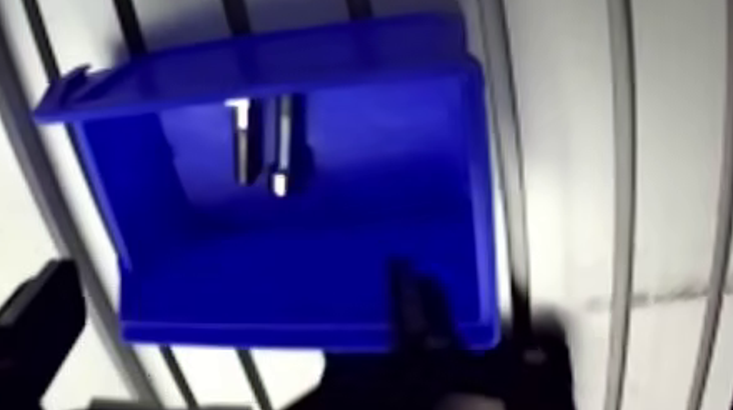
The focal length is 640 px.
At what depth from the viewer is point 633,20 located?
0.22 meters

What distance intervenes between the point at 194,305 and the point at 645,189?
19.6cm

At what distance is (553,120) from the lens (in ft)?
0.81

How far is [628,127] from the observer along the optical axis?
25.2 cm

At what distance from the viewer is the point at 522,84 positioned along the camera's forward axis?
243 millimetres

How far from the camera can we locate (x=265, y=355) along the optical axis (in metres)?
0.34

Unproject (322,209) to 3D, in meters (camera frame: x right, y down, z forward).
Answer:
(-0.019, 0.002, 0.280)

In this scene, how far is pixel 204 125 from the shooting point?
0.27m

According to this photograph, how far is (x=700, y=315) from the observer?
0.28 m

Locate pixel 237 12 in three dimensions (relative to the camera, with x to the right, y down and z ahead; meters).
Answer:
(-0.053, -0.079, 0.250)

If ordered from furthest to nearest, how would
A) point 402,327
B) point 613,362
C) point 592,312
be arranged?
point 613,362 → point 592,312 → point 402,327

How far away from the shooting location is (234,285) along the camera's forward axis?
0.26m

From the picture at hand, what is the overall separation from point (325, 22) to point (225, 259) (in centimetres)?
11.0

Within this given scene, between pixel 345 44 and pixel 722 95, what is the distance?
0.15 meters

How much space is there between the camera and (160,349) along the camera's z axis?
0.35 metres

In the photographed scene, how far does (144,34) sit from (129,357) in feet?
0.65

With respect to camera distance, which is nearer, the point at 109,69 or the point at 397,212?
the point at 109,69

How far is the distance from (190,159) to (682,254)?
0.23 m

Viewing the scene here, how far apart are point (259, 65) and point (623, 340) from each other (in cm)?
23.0

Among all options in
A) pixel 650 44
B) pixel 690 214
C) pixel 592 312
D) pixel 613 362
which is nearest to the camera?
pixel 650 44

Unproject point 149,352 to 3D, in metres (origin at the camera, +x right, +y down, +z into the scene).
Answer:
(-0.128, 0.087, 0.354)

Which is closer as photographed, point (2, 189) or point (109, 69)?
point (109, 69)

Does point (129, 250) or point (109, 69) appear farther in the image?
point (129, 250)
